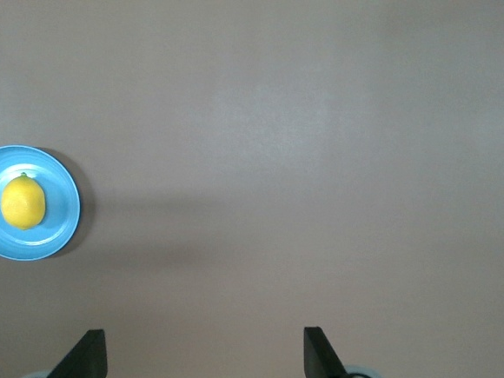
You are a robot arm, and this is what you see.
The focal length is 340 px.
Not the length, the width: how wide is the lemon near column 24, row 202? 7.6 cm
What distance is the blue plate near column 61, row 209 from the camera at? 58.3 cm
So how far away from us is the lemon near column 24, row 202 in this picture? 52.6 cm
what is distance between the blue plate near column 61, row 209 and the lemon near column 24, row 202 6.6 cm
